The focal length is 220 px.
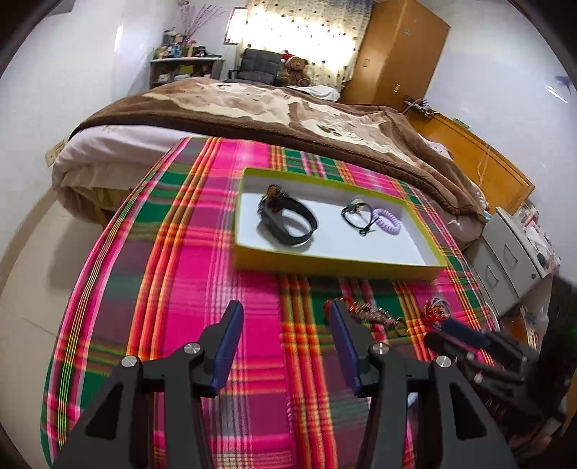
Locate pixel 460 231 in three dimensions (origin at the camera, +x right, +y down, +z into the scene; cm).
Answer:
(71.6, -6.8, 69.7)

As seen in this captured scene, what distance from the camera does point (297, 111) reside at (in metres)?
1.02

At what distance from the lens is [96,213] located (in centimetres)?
54.7

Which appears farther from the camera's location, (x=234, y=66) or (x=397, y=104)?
(x=234, y=66)

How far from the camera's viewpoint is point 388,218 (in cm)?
34.0

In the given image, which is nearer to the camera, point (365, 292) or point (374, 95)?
point (365, 292)

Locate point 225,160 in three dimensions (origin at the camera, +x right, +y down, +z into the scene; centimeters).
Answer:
(-10.1, -15.0, 34.5)

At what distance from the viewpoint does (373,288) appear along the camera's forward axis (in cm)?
23.4

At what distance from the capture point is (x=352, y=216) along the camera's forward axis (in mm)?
316

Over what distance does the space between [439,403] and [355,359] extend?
0.123 feet

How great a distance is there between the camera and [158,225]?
214 millimetres

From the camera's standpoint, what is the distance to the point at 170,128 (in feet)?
1.55

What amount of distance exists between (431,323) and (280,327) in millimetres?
186

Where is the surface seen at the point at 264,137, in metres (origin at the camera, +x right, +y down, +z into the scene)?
(-0.054, -0.288, 0.527)

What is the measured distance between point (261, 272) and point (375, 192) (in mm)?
238

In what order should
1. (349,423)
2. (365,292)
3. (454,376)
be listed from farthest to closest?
1. (365,292)
2. (349,423)
3. (454,376)

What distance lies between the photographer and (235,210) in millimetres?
265

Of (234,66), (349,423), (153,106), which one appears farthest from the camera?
(234,66)

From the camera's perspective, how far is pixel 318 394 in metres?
0.14

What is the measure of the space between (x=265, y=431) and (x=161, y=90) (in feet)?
3.70

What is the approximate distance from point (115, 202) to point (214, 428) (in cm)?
64.0

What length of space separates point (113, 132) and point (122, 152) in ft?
0.27

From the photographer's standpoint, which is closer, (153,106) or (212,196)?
(212,196)
